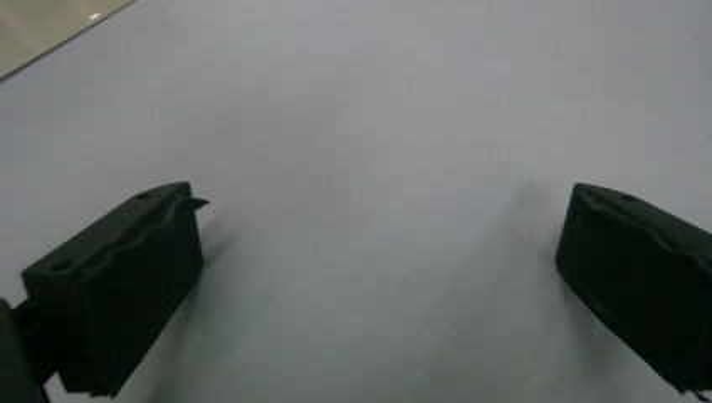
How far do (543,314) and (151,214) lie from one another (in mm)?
95

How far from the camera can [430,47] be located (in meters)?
0.13

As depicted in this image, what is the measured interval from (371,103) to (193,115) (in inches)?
2.24

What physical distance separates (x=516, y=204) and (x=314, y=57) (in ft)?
0.27

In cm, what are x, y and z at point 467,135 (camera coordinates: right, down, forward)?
(3.5, -2.1, 11.4)

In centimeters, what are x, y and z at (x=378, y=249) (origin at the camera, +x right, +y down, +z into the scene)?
(0.6, 1.3, 9.9)

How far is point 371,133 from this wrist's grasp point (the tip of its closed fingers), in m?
0.02

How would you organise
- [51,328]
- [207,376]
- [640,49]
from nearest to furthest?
[51,328] → [207,376] → [640,49]

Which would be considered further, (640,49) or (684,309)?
(640,49)

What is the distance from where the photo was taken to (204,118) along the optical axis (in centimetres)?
11.5

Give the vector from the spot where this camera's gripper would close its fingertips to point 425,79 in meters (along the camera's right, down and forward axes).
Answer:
(0.013, -0.043, 0.010)

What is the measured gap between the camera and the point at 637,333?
0.07 m

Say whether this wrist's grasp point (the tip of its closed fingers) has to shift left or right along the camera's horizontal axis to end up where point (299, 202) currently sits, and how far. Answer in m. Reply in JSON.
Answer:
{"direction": "left", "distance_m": 0.026}

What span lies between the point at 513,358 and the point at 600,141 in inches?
2.88

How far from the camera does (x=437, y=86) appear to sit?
121mm

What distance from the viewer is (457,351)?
0.294ft

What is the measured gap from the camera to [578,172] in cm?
10.9

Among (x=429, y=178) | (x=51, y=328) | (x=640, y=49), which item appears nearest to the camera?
(x=51, y=328)

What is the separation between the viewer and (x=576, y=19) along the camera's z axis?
0.13 metres

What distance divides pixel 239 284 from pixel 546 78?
118 mm

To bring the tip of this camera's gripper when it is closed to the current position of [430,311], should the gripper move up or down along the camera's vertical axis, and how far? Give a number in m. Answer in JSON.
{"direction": "down", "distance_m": 0.026}

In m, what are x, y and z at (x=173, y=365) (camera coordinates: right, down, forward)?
(-0.044, 0.040, 0.088)

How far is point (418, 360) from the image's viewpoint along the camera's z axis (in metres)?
0.09

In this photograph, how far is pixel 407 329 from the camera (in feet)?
0.30

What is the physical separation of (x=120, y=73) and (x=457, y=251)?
0.404 ft

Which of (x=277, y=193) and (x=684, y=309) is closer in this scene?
(x=684, y=309)

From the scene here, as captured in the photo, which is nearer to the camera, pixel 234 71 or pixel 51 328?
pixel 51 328
